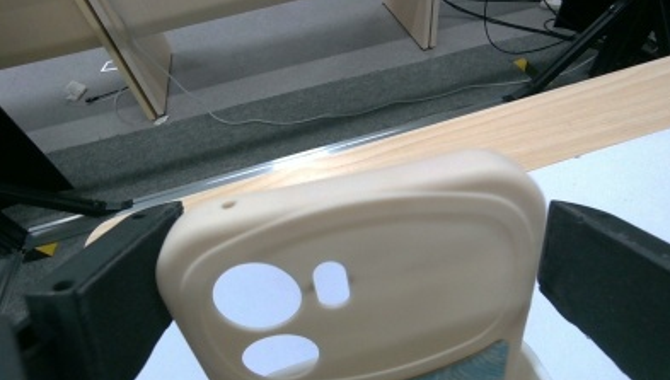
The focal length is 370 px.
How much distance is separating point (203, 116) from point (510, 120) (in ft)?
4.469

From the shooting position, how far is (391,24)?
1.793 metres

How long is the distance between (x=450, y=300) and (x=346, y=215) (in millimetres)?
35

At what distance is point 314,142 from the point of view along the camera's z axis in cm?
132.5

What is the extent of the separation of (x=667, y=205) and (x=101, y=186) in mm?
1484

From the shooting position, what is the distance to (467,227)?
7.5 centimetres

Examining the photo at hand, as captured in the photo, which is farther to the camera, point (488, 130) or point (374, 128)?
point (374, 128)

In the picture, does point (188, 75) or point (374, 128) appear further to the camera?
point (188, 75)

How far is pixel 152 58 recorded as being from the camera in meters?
1.501

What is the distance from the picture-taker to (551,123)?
33.5cm

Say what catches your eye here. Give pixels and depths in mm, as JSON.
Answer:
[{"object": "cream phone case", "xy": [357, 264], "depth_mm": 73}]

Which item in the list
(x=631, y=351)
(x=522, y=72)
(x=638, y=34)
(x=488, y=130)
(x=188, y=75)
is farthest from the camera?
(x=188, y=75)

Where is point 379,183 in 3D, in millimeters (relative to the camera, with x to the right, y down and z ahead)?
(9, -1, 71)

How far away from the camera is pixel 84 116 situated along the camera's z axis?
1.580 m

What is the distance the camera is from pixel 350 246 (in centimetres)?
7.2

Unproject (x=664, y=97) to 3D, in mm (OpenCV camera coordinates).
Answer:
(304, -85, 340)

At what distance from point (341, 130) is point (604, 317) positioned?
130.0 centimetres

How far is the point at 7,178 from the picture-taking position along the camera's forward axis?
1.050 metres
